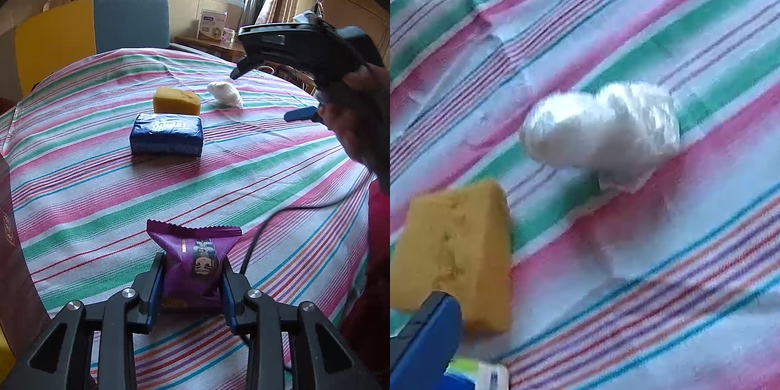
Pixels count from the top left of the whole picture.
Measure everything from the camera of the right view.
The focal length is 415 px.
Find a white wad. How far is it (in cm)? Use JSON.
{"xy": [600, 136], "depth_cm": 16.6}
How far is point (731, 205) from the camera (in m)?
0.164
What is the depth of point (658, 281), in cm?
16.5
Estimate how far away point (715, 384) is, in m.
0.139
